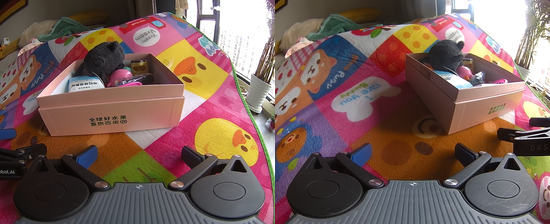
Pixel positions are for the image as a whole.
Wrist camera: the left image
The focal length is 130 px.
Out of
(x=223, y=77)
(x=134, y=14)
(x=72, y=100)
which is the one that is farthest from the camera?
(x=134, y=14)

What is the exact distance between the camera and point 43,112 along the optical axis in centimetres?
13.9

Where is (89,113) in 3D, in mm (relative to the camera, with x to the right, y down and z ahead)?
(-62, -4, 154)

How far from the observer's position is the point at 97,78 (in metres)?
0.230

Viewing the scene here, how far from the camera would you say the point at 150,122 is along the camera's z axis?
17.4 cm

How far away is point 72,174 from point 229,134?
22.1cm

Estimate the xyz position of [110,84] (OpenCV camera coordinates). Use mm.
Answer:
(-57, -63, 240)

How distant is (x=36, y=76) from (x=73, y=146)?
0.388 meters

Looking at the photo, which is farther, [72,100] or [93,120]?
[93,120]

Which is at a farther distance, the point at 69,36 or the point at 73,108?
the point at 69,36

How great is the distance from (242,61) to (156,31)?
2207 mm

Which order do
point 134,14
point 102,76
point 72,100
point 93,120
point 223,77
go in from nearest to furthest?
point 72,100 → point 93,120 → point 102,76 → point 223,77 → point 134,14

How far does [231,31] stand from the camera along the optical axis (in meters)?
1.499

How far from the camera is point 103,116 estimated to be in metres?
0.159

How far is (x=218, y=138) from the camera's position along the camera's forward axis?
170 mm

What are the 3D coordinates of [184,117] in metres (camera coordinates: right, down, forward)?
(0.078, 0.003, 0.209)

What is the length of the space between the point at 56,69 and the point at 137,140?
14.60 inches

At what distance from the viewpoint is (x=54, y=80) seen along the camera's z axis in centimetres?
17.2

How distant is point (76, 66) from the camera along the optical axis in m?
0.273

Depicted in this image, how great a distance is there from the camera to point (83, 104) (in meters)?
0.146

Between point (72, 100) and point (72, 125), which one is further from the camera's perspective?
point (72, 125)

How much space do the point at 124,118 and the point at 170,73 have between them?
10.0 centimetres

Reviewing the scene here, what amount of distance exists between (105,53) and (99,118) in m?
0.137
